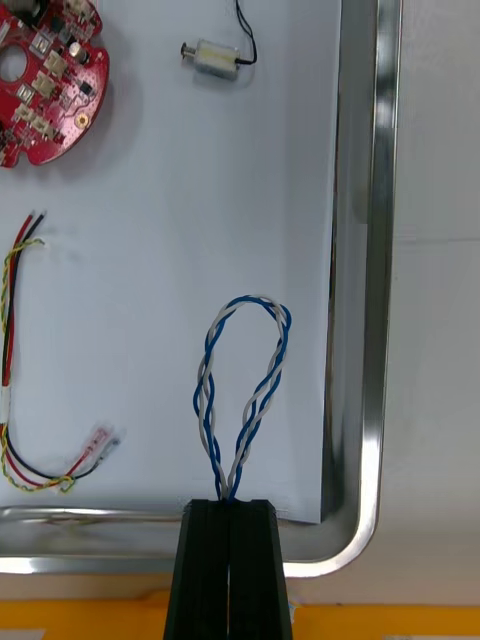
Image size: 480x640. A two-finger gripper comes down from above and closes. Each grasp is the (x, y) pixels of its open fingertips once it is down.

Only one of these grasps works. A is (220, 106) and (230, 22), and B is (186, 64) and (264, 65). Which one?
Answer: A

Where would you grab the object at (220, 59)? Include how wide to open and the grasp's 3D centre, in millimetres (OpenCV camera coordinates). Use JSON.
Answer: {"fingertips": [[219, 23], [221, 102]], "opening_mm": 36, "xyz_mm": [-6, -128, 196]}

